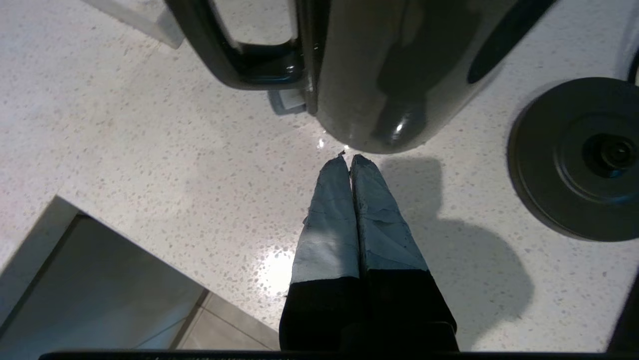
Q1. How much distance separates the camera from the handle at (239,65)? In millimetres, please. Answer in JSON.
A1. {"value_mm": 194}

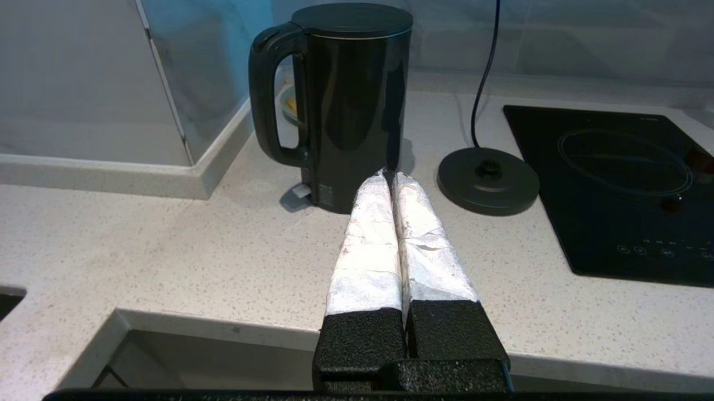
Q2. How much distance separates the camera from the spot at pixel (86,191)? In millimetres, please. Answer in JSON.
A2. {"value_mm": 511}

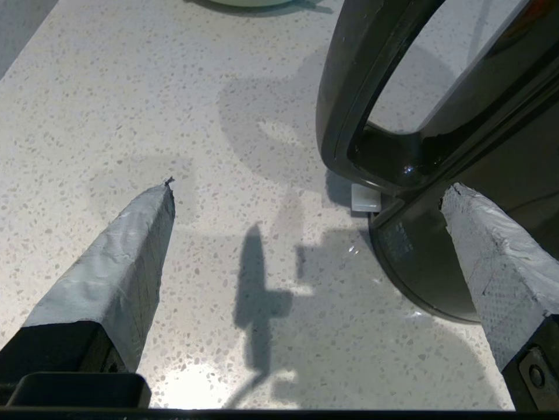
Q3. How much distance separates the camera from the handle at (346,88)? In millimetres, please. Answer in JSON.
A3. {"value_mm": 128}

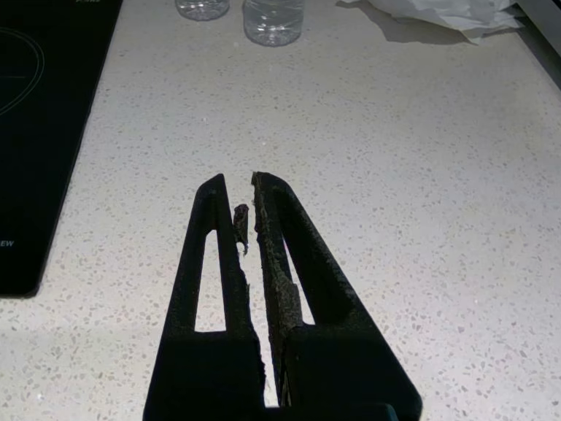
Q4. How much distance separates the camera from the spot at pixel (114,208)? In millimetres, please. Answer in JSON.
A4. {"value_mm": 356}

